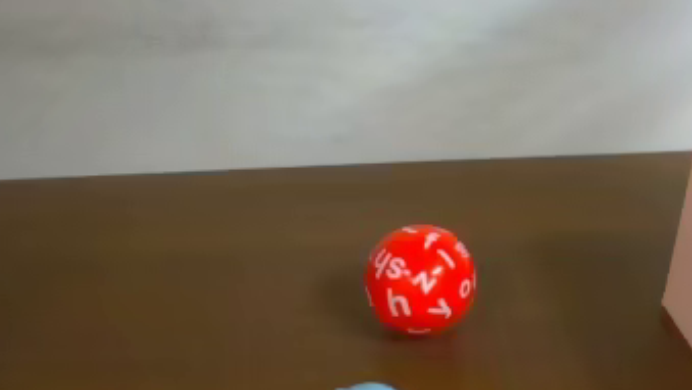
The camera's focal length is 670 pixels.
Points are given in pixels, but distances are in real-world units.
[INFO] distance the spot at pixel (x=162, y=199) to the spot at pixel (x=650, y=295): 0.410 metres
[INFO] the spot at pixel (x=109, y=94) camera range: 0.630 metres
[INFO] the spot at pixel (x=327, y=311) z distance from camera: 0.428 metres
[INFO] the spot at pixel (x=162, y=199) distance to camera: 0.603 metres
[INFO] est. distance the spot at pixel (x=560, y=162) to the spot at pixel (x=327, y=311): 0.308 metres
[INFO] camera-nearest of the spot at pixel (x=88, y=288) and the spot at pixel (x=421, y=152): the spot at pixel (x=88, y=288)
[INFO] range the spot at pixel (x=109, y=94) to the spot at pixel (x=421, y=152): 0.297 metres
